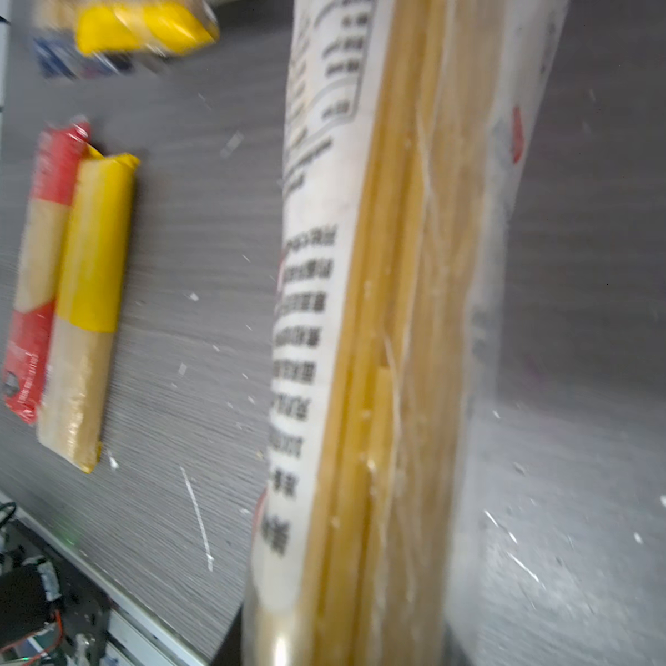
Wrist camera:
<question>What's the depth to the outer yellow bag at pixel (97, 232)? A rough figure will do. Write numbers in words.</question>
<answer>Thirteen inches.</answer>
<question>How long is the outer yellow bag at pixel (97, 232) from one end to the other? A rough figure will do. Write numbers in words.</question>
<answer>Ten inches.</answer>
<question>Test: the outer yellow bag at pixel (97, 232) width greater than 1.6 inches? (Y/N)</question>
<answer>Y.</answer>
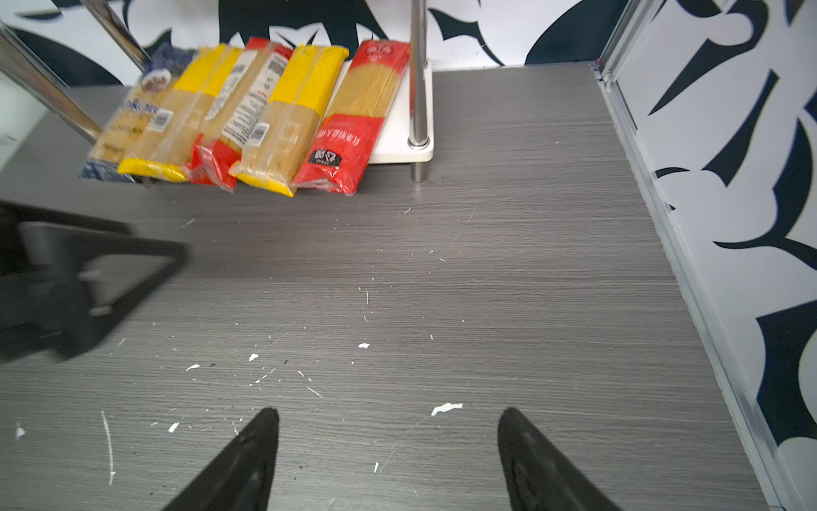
<question>What's the depth to the outer yellow bag at pixel (276, 146)? A rough figure will do. Write numbers in words.</question>
<answer>Fourteen inches.</answer>
<question>Test: the shelved red bag at pixel (333, 169) width greater than 6 inches? (Y/N)</question>
<answer>N.</answer>
